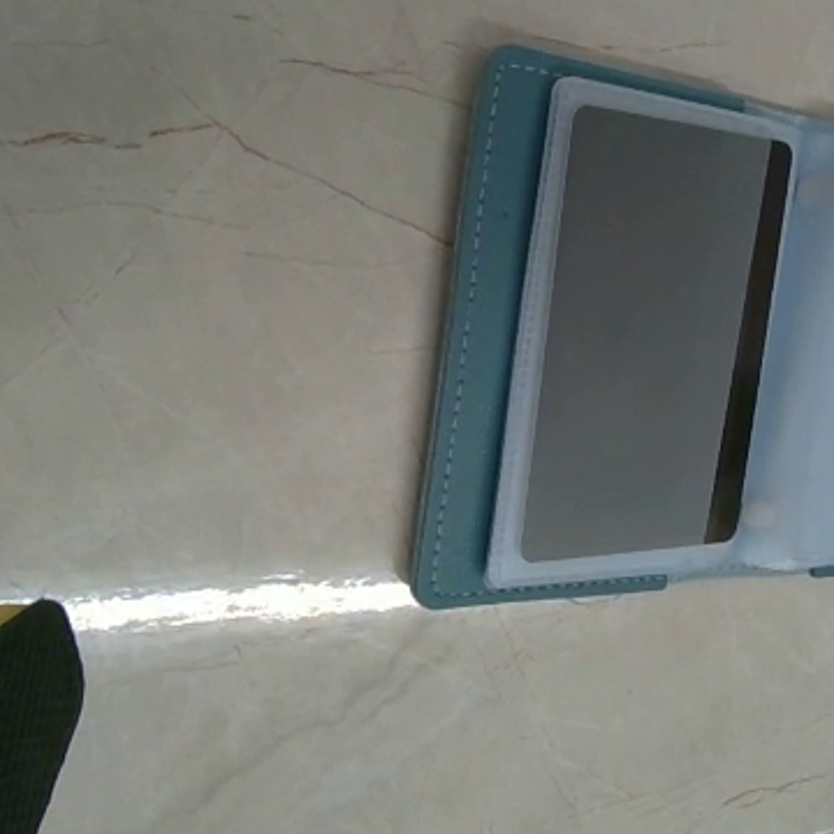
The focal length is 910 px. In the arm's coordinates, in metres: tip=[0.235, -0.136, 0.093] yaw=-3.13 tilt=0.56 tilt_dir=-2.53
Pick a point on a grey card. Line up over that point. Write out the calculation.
Grey card: pixel (647, 350)
Spot straight below the gripper: (316, 453)
Gap right in the image ≈ 0.062 m
Gap up in the image ≈ 0.014 m
Image right, in the arm's axes = (cos(yaw), sin(yaw)) = (cos(-3.13), sin(-3.13)) = (-1.000, -0.012)
Image up, in the arm's axes = (-sin(yaw), cos(yaw)) = (0.012, -1.000)
Move = gap right × image right + gap up × image up = 0.062 × (-1.000, -0.012) + 0.014 × (0.012, -1.000) = (-0.062, -0.015) m
Goal = tip + move = (0.235, -0.136) + (-0.062, -0.015) = (0.173, -0.151) m
Distance to move = √((-0.062)² + (-0.015)²) = 0.064 m
Lined up before moving (within 0.02 m)? 0.064 ≥ 0.02, so no
